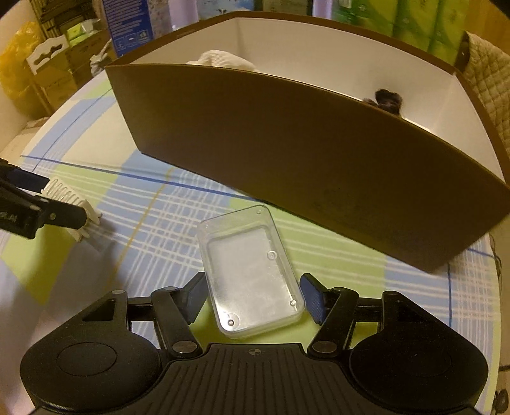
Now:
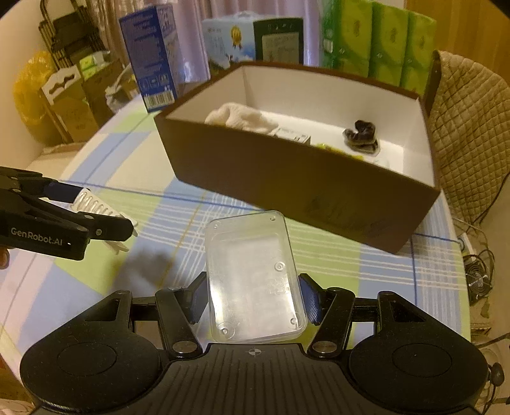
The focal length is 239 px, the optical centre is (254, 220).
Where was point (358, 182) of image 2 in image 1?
[410, 167]
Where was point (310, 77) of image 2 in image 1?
[320, 31]
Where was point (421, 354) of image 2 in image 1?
on the gripper
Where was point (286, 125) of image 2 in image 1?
hidden
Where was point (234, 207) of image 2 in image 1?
[208, 191]
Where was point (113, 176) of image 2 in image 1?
[70, 149]
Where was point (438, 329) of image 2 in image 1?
on the gripper
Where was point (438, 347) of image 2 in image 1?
on the gripper
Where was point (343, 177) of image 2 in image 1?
[387, 157]
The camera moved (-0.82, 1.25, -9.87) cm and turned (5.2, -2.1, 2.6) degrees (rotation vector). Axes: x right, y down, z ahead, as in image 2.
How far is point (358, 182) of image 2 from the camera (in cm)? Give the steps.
Match in image 1: (410, 167)
Lens distortion: too large to triangulate
Depth by eye: about 20.6 cm
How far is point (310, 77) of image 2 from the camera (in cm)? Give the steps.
Match in image 1: (320, 31)
Lens distortion: too large to triangulate
Depth by eye: about 36.1 cm
